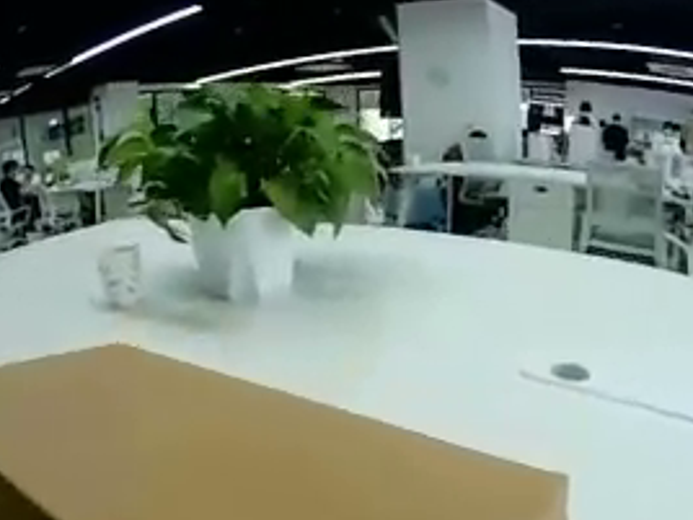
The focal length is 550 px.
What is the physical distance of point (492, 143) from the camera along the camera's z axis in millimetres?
5309

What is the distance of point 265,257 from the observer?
0.75 m

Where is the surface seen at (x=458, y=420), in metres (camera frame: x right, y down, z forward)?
(0.091, 0.124, 0.414)

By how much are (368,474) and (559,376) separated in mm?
394

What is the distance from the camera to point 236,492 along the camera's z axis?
13.5 centimetres

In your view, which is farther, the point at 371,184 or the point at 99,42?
the point at 99,42

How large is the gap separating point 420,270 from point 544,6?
5.97 m

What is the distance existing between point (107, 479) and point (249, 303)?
0.60 m

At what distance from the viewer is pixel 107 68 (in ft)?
20.02

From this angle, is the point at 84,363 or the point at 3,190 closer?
the point at 84,363

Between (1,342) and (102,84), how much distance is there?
21.236 feet

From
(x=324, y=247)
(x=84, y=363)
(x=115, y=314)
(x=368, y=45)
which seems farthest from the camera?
(x=368, y=45)

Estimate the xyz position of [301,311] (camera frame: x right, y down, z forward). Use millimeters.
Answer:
(-57, 66, 694)

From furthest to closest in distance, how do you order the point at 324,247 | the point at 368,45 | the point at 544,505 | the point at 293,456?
the point at 368,45, the point at 324,247, the point at 293,456, the point at 544,505

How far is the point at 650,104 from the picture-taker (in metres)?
5.89

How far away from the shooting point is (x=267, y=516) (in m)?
0.12

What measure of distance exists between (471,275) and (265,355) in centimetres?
41.5

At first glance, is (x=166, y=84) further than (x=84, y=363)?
Yes

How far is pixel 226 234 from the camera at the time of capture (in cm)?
72.6

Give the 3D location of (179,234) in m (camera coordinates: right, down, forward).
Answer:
(-0.261, -0.047, 0.842)

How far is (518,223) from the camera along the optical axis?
10.498ft

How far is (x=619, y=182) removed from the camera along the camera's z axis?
2.96 meters

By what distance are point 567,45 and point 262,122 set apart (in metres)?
6.67
